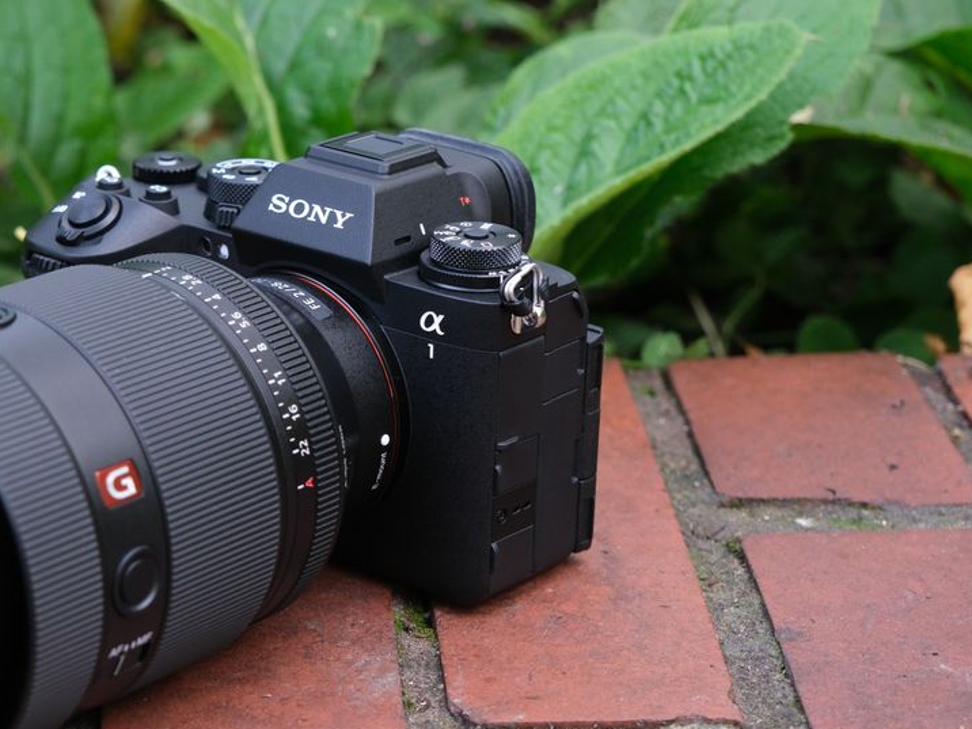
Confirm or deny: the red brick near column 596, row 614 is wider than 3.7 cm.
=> Yes
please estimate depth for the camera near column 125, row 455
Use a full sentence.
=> The camera is separated from the camera near column 125, row 455 by 54 cm.
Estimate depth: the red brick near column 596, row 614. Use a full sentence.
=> The red brick near column 596, row 614 sits 63 cm from the camera.
